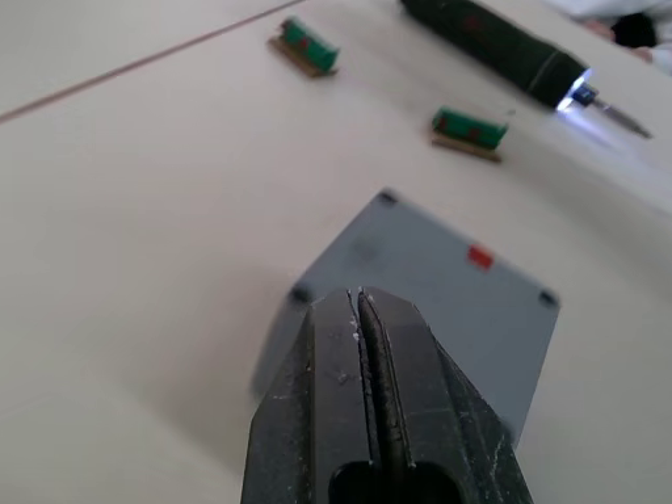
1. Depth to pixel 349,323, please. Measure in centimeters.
Estimated at 7.7 centimeters.
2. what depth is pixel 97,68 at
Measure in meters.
The camera is 0.273 meters from pixel 97,68.
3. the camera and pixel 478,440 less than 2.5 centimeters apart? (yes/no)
No.
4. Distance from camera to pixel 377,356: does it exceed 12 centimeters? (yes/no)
No.
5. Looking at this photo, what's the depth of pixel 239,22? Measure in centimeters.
35.3 centimeters.
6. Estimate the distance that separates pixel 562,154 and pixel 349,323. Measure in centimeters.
Approximately 35.1 centimeters.
